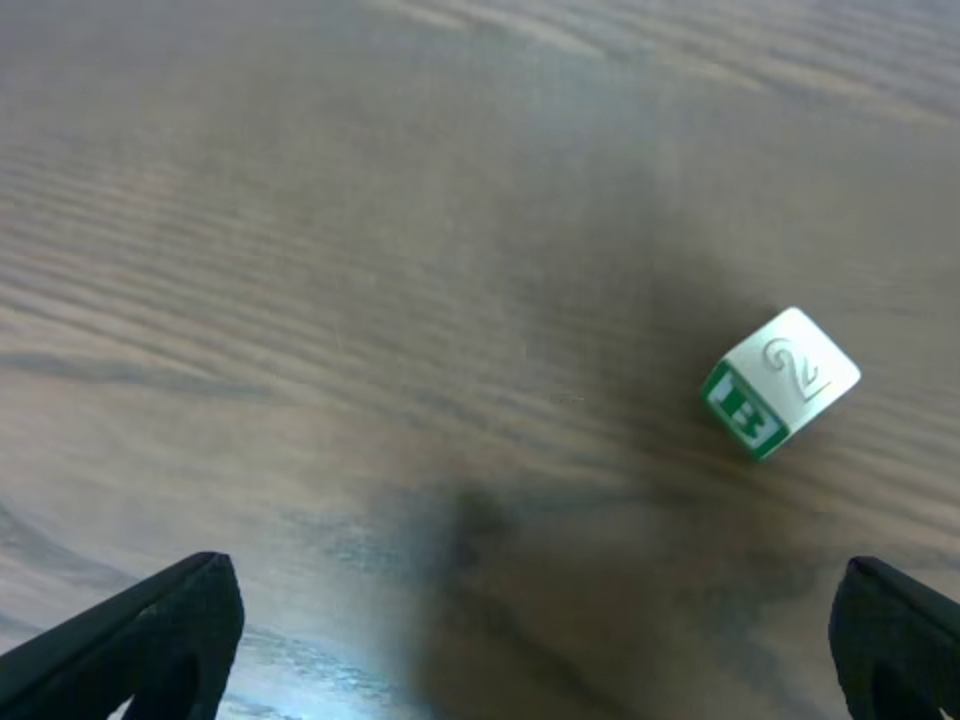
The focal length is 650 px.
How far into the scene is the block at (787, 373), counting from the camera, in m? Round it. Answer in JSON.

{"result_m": 0.19}

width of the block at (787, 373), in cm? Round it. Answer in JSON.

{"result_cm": 4}

